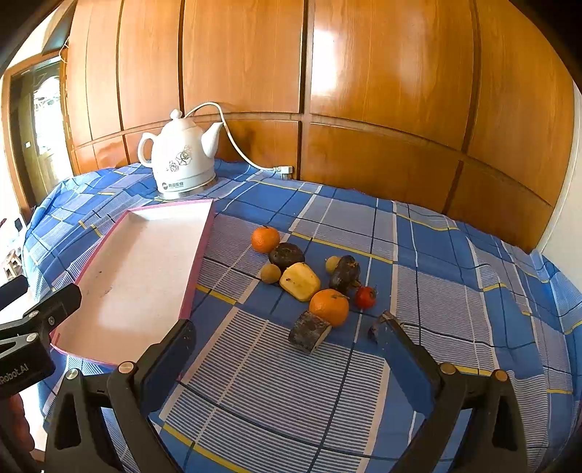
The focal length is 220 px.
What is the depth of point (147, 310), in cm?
22.3
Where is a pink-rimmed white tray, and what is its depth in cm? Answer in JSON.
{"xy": [138, 279], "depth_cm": 25.8}
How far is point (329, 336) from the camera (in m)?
0.222
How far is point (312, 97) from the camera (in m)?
0.415
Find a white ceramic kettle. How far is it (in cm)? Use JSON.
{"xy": [182, 151], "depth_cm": 39.7}
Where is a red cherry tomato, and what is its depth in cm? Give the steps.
Pixel: (364, 299)
Edge pixels: (364, 309), (366, 286)
Apparent size = √((366 - 364)² + (309 - 286)²) = 23 px
True size ≈ 2.7 cm
Distance from the camera = focal length × true size / apparent size = 220 × 2.7 / 23 = 25.8 cm
